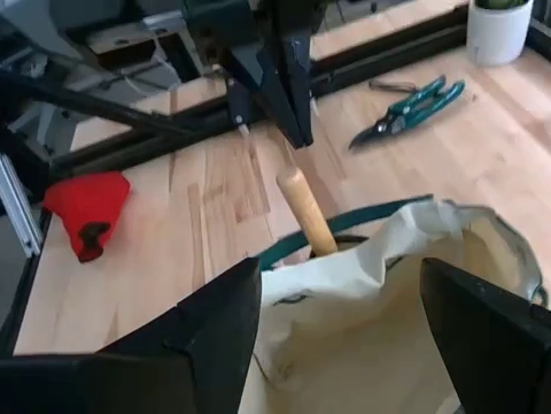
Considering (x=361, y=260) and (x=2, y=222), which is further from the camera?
(x=2, y=222)

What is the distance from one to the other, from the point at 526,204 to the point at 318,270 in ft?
0.83

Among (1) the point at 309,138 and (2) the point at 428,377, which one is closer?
(1) the point at 309,138

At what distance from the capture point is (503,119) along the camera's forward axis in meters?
0.42

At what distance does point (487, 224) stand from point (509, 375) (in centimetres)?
16.4

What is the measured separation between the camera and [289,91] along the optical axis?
0.20 metres

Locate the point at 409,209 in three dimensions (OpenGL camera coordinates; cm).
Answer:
(8.5, -0.2, -22.9)

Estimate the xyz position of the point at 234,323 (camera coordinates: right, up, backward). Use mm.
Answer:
(-8, -25, -80)

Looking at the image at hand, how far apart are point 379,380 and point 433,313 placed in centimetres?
23.2

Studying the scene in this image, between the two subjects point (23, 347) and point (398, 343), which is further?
point (23, 347)

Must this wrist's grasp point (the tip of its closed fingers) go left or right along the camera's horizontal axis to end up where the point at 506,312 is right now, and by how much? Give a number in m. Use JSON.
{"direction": "right", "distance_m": 0.023}

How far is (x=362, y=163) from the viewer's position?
450 millimetres

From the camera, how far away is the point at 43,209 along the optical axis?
22.73 inches

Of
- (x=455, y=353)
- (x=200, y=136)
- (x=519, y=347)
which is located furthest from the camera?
(x=200, y=136)

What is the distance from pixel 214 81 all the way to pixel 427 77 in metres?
0.37

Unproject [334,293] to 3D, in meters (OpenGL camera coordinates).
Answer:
(0.039, -0.057, -0.241)

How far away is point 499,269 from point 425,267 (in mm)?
135

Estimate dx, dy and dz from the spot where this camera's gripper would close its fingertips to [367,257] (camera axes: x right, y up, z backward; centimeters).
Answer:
(3.8, -1.4, -12.8)

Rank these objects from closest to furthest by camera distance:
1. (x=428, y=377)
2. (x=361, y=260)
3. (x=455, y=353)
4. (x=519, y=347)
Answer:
1. (x=519, y=347)
2. (x=455, y=353)
3. (x=361, y=260)
4. (x=428, y=377)

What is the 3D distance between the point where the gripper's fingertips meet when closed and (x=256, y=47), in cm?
13.0

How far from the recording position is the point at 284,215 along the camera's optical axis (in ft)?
1.44

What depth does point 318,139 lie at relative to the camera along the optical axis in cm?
50.1

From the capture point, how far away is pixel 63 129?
96.05 inches

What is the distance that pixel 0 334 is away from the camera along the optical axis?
463mm

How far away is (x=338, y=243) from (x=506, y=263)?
0.359 feet

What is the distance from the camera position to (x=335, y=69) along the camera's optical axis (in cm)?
57.4

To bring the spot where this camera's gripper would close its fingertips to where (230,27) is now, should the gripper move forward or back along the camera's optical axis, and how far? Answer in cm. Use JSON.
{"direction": "forward", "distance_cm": 7.2}
